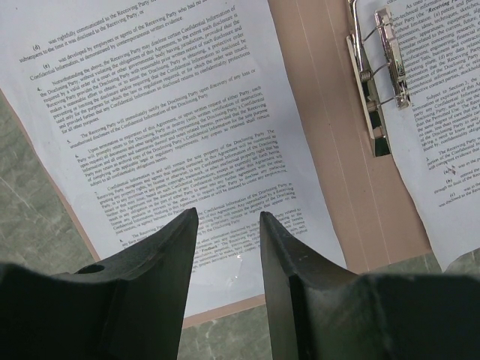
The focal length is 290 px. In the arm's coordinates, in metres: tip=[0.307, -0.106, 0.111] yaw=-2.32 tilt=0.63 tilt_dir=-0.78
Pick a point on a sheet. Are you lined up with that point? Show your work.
Sheet: pixel (155, 108)
Spot straight below the gripper: (230, 173)
Error right in the picture: about -0.059 m
Error up in the picture: about 0.053 m
Picture right, in the arm's axes = (cos(yaw), sin(yaw)) = (cos(-2.32), sin(-2.32)) = (-0.681, -0.732)
Picture up, in the arm's axes = (-sin(yaw), cos(yaw)) = (0.732, -0.681)
Move = error right * picture right + error up * picture up = -0.059 * (-0.681, -0.732) + 0.053 * (0.732, -0.681) = (0.079, 0.007) m
Goal = tip + move = (0.307, -0.106) + (0.079, 0.007) = (0.386, -0.099) m
Length of the move = sqrt(0.079^2 + 0.007^2) = 0.079 m
Lined up (within 0.02 m)? 0.079 >= 0.02, so no
